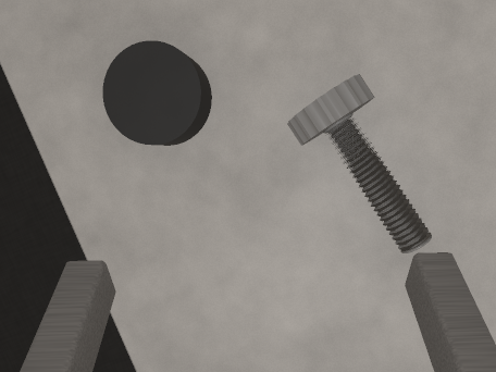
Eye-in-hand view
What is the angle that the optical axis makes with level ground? 80 deg
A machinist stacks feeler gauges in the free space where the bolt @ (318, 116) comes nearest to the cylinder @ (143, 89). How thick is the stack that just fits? 5.2 centimeters
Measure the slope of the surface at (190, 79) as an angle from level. 0 deg
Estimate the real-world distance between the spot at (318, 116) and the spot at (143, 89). 10.6 centimeters
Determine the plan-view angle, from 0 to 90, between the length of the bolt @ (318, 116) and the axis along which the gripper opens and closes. 58 deg
